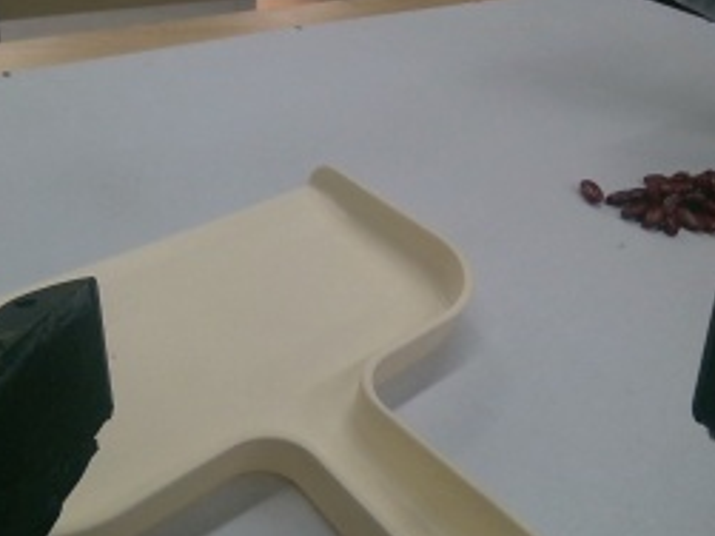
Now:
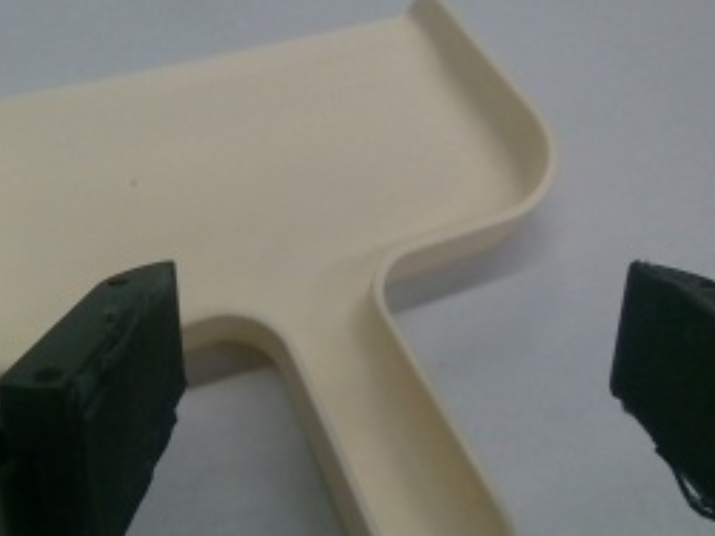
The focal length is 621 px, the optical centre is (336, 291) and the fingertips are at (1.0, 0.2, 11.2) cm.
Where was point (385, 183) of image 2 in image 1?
[337, 312]
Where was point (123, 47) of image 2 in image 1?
[71, 246]
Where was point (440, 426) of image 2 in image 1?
[463, 490]
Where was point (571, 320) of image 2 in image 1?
[522, 392]
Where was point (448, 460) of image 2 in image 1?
[478, 520]
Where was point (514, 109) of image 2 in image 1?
[422, 236]
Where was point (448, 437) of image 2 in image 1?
[473, 497]
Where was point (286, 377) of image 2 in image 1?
[307, 491]
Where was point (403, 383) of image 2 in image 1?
[416, 466]
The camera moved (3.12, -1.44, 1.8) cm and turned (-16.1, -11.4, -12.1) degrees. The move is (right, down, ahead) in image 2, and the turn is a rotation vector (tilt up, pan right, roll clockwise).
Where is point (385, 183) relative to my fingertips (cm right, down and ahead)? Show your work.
Same point in image 1: (337, 312)
Lens distortion: small
With the camera's turn undone = (337, 312) rotated by (16.1, 11.4, 12.1) degrees = (479, 147)
Shift in x = 479 - 385 = 94 px
Pixels from centre = 479 - 336 = 143 px
Depth = (focal length * move right - pixels from centre * move ahead) / shift = (621 * 3.12 - 143 * 1.8) / 94 = (1937.52 - 257.4) / 94 = 1680.12 / 94 = 17.9 cm
Right of the camera = (x - centre x) * depth / focal length = (385 - 336) * 17.9 / 621 = 1.4 cm
Down from the camera = (y - centre y) * depth / focal length = (183 - 291) * 17.9 / 621 = -3.1 cm
From the fingertips = (right, down, depth) - fingertips = (1.4, -3.1, 17.9) - (1.0, 0.2, 11.2) = (0.4, -3.3, 6.7) cm
Between the fingers? no
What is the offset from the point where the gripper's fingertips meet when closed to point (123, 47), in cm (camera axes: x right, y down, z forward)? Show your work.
Same point in image 1: (71, 246)
Lens distortion: small
With the camera's turn undone = (71, 246) rotated by (16.1, 11.4, 12.1) degrees = (227, 28)
Shift in x = 227 - 123 = 104 px
Pixels from centre = 227 - 336 = -109 px
Depth = (focal length * move right - pixels from centre * move ahead) / shift = (621 * 3.12 - (-109) * 1.8) / 104 = (1937.52 - (-196.2)) / 104 = 2133.72 / 104 = 20.5 cm
Right of the camera = (x - centre x) * depth / focal length = (123 - 336) * 20.5 / 621 = -7.0 cm
Down from the camera = (y - centre y) * depth / focal length = (47 - 291) * 20.5 / 621 = -8.1 cm
From the fingertips = (right, down, depth) - fingertips = (-7.0, -8.1, 20.5) - (1.0, 0.2, 11.2) = (-8.0, -8.3, 9.3) cm
Between the fingers? no
